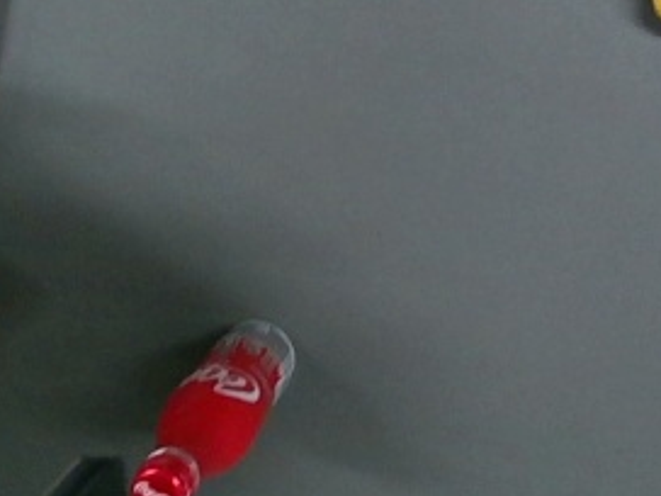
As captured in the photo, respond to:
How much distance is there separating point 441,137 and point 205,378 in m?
0.20

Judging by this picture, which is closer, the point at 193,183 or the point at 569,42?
the point at 569,42

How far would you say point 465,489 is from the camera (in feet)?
2.12

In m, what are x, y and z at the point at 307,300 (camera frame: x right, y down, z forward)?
(-0.014, 0.033, 0.631)

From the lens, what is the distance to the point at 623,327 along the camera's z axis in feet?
1.98

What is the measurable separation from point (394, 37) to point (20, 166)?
260mm

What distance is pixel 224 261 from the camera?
0.63 metres

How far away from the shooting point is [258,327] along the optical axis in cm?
63.7

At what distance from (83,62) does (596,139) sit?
0.33 m

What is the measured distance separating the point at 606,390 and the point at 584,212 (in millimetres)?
121

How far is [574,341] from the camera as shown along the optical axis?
611mm

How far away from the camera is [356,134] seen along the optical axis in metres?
0.60

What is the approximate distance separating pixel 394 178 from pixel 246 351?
141 mm

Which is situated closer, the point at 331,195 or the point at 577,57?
the point at 577,57

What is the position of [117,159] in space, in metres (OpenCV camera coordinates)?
(-0.137, -0.059, 0.630)

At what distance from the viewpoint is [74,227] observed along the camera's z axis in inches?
25.37

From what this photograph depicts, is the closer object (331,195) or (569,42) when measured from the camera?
(569,42)

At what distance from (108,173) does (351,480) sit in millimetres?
261

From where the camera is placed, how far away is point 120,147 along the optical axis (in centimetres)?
62.7

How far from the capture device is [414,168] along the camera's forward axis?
0.60 meters

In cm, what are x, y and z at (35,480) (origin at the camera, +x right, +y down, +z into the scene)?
(-20.0, 15.7, 69.0)
